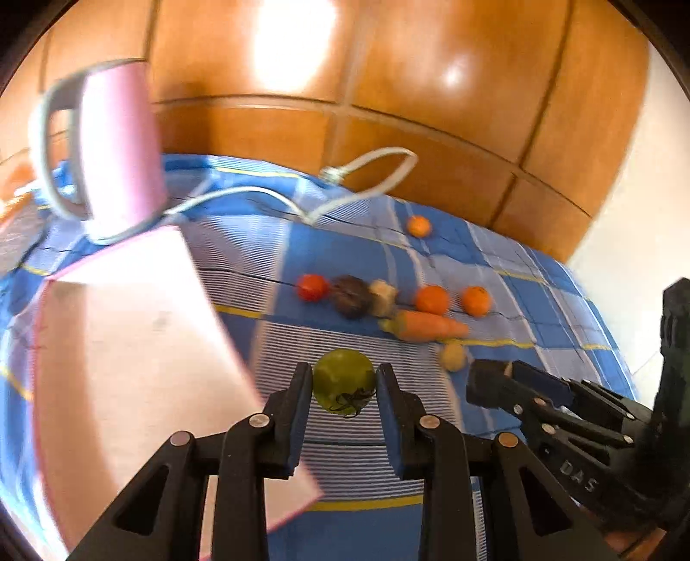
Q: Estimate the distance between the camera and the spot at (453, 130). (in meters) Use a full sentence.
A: As far as I can tell, the spot at (453, 130) is 0.38 m from the camera.
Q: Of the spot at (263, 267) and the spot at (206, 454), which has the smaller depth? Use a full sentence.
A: Between the spot at (263, 267) and the spot at (206, 454), the one that comes first in depth is the spot at (206, 454).
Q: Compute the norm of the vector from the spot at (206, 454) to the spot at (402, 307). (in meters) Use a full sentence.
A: The 3D distance between the spot at (206, 454) and the spot at (402, 307) comes to 0.25 m.
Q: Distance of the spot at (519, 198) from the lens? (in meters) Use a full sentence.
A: Relative to the camera, the spot at (519, 198) sits at a depth of 0.47 m.
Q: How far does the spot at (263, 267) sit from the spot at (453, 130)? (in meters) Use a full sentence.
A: The estimated distance from the spot at (263, 267) to the spot at (453, 130) is 0.41 m.
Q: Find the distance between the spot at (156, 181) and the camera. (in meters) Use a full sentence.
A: Looking through the camera, the spot at (156, 181) is about 0.26 m away.
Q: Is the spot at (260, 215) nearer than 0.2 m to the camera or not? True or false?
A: false
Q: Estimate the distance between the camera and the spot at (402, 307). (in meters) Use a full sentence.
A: The estimated depth of the spot at (402, 307) from the camera is 0.28 m.
